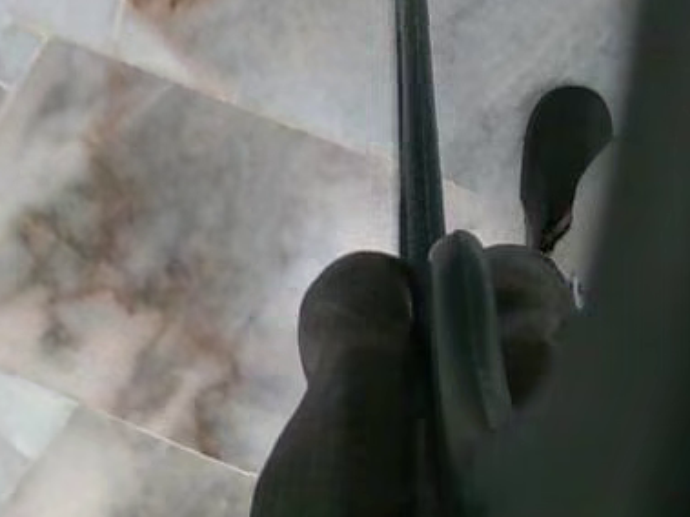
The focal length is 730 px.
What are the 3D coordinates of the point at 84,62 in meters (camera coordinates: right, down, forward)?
(-0.217, -0.164, 0.616)

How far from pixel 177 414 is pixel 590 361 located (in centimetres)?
61.8

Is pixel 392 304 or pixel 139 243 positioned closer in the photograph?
pixel 392 304

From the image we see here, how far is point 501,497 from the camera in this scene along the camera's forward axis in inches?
3.01

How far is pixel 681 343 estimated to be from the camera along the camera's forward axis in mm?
72

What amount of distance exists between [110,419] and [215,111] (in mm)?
291

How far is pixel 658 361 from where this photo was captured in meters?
0.073

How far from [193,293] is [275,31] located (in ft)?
0.756

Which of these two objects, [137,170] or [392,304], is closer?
[392,304]

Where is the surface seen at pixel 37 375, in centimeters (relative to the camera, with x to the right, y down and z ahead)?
(-27.5, 10.5, 67.2)

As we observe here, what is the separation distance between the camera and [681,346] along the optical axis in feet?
0.237

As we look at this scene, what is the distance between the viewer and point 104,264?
25.46 inches

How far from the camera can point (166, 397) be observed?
658 mm

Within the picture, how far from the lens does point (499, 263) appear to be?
0.311ft

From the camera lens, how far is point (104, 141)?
0.627m

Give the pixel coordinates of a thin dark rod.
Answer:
[410,66]

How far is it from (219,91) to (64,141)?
0.145m
